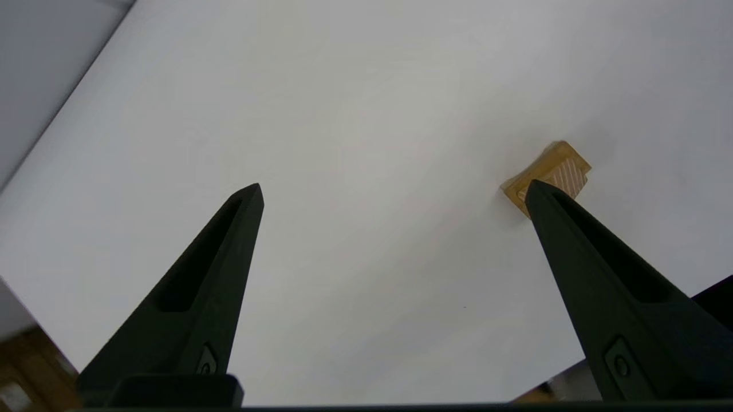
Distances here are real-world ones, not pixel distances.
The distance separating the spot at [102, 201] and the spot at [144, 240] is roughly 72 millimeters.
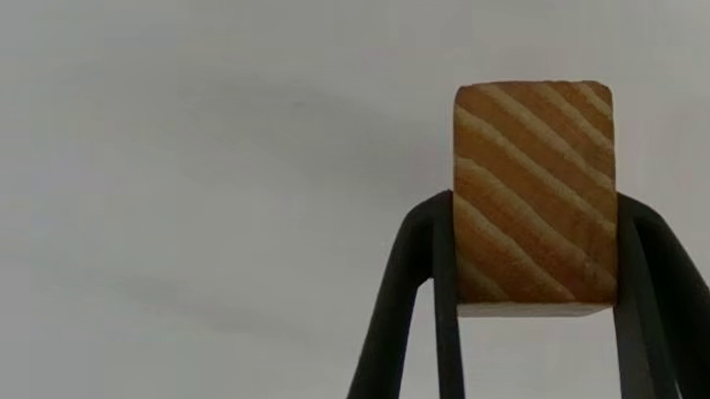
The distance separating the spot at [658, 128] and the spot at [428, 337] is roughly 102 millimeters.
